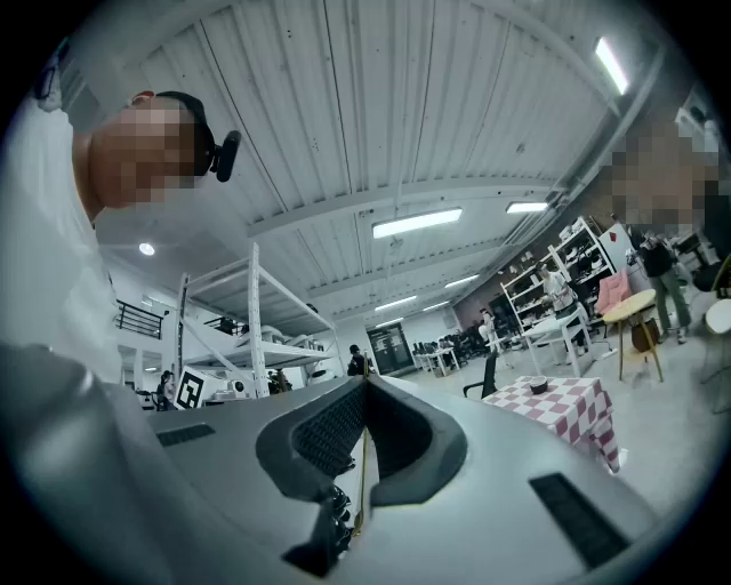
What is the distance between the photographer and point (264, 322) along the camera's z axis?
158.2 centimetres

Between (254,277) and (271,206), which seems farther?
(271,206)

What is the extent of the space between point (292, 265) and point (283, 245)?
1.649ft

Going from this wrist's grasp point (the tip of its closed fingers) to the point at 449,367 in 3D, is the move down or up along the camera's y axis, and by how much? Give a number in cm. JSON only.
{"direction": "down", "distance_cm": 244.8}

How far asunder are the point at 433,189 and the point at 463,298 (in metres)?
4.859

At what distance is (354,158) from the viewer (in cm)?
140.6

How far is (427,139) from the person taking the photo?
1351 millimetres

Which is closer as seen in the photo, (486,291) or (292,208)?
(292,208)

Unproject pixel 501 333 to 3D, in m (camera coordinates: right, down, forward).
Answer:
(4.702, 1.465, 5.034)

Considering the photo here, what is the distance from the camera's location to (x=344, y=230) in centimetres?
227.4

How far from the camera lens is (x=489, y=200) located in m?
2.396

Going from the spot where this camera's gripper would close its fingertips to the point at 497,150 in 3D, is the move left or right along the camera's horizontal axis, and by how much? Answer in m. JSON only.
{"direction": "right", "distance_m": 1.648}

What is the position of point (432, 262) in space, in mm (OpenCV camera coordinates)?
(1435, -628, 3618)

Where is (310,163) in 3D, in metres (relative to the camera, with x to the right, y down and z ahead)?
(-0.517, -1.164, 1.337)

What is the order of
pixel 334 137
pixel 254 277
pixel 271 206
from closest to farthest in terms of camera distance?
1. pixel 254 277
2. pixel 334 137
3. pixel 271 206

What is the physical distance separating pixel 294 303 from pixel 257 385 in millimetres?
800

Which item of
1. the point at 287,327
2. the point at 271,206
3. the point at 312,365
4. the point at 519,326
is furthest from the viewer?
the point at 519,326

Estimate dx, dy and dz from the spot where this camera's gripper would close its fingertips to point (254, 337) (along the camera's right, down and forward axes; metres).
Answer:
(-0.487, 0.152, 0.563)

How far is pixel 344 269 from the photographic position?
316.0cm

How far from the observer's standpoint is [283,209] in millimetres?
1685

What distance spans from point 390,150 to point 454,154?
795 mm

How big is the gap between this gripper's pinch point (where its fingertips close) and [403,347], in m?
5.570

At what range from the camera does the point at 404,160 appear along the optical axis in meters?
1.537

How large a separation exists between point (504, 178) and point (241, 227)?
3545mm

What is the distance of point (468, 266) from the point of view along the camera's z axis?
460.9cm

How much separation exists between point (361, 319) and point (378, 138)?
4424mm

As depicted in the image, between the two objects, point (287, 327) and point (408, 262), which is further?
point (408, 262)
